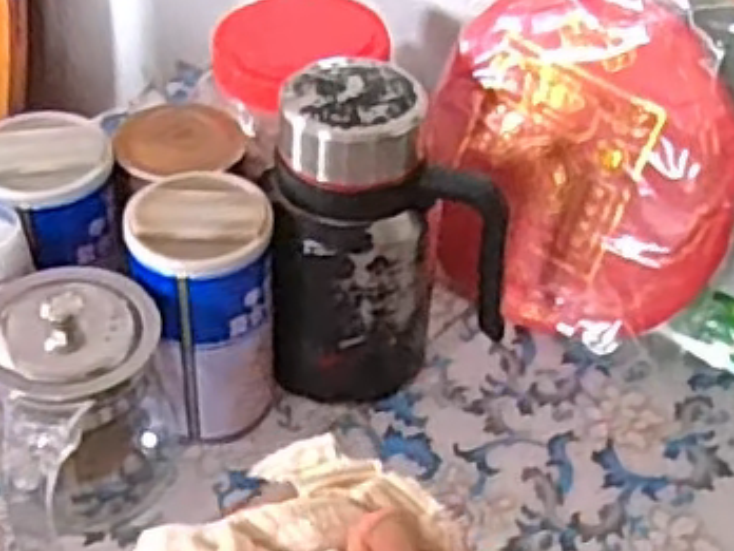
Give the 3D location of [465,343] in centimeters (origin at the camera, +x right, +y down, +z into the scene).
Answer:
(5.4, 3.7, 65.8)

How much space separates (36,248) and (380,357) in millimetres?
174

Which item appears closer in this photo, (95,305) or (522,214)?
(95,305)

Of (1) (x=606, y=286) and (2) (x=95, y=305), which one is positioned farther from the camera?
(1) (x=606, y=286)

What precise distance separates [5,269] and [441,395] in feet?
0.75

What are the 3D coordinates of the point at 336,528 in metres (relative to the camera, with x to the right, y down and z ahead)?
(-0.006, 0.049, 0.233)

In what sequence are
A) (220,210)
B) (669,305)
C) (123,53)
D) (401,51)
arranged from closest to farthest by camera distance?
(220,210) < (669,305) < (401,51) < (123,53)

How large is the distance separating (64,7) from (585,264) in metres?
0.52

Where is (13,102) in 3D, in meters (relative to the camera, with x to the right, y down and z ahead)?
(-0.276, -0.135, 0.944)

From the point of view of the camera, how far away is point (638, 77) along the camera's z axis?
23.13 inches

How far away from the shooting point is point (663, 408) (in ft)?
2.06

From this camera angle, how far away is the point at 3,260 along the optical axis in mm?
539

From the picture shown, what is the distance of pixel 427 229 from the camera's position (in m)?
0.58

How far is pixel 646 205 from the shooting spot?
1.969 ft

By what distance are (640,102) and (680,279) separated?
3.61 inches

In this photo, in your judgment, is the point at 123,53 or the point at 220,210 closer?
the point at 220,210

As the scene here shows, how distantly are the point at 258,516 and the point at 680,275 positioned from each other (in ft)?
1.34

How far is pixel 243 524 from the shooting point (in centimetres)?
23.4

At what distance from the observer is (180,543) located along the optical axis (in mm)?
232

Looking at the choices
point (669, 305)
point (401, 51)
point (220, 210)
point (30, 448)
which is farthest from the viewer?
point (401, 51)

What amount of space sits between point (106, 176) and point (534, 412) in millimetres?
247

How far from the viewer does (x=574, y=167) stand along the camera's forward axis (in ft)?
2.02

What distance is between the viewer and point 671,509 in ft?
1.91
